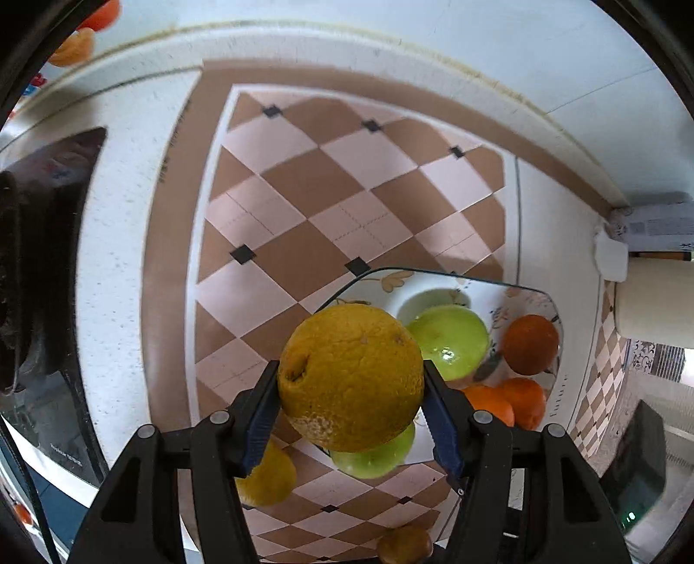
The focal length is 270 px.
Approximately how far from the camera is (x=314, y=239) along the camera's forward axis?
7.40 inches

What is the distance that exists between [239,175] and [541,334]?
0.27m

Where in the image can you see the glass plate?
(438,286)

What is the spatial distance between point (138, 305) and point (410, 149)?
25.8 centimetres

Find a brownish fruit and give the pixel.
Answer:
[403, 544]

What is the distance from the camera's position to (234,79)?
0.523ft

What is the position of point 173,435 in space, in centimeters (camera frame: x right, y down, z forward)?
(-5.7, 4.5, 6.3)

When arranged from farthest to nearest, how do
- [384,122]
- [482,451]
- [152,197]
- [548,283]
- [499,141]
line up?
[548,283] > [499,141] > [384,122] > [152,197] > [482,451]

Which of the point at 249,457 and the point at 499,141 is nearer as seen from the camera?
the point at 249,457

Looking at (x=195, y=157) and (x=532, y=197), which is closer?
(x=195, y=157)

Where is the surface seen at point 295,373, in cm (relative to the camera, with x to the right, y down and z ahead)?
(-1.9, 2.8, 9.0)

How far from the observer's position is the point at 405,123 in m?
0.20

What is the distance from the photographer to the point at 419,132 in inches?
7.83

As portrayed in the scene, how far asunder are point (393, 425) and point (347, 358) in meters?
0.03

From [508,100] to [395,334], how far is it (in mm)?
263

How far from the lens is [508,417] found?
0.17 m

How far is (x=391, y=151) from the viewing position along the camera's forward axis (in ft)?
0.64

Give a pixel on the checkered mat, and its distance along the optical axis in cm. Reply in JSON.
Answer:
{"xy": [303, 191], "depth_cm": 18.3}

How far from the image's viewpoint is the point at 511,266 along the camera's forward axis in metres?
0.23

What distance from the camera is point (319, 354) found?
0.281ft

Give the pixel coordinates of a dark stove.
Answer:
(31,269)
